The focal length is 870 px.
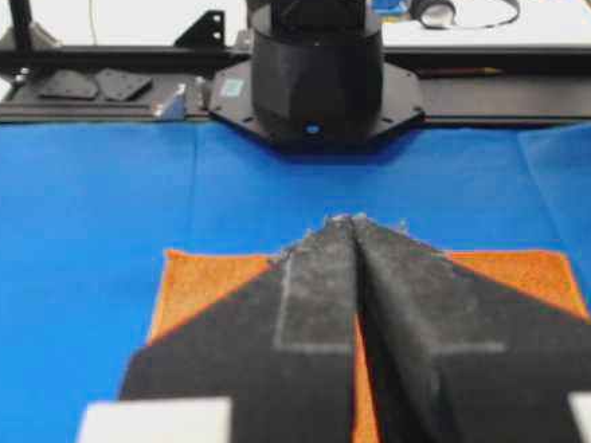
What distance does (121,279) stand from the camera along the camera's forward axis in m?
0.628

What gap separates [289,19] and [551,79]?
33.3 centimetres

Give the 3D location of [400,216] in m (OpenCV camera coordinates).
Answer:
(0.084, -0.004, 0.695)

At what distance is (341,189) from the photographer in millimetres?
730

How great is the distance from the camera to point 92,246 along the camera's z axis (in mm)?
663

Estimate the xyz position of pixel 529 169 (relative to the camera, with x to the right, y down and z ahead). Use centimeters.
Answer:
(20.4, -4.5, 75.9)

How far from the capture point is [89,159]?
776mm

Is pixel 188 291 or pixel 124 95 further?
pixel 124 95

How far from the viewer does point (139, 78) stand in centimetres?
92.4

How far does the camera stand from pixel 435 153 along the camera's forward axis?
78.5cm

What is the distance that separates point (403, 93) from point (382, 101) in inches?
1.29

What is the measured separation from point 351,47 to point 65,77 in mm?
345

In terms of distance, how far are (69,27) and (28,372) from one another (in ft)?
2.133

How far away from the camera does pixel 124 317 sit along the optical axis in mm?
592

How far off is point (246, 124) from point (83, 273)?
23.2cm

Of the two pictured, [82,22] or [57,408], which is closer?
[57,408]

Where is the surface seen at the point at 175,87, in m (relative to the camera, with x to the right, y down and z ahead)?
(-0.126, -0.140, 0.913)

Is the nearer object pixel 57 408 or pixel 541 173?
pixel 57 408

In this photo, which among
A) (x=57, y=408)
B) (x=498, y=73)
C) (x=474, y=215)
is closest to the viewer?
(x=57, y=408)

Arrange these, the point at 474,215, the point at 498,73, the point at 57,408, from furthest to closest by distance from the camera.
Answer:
the point at 498,73, the point at 474,215, the point at 57,408

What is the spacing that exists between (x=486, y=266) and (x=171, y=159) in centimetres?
30.0

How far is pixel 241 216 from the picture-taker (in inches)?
27.40

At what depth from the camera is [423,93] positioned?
0.895 m
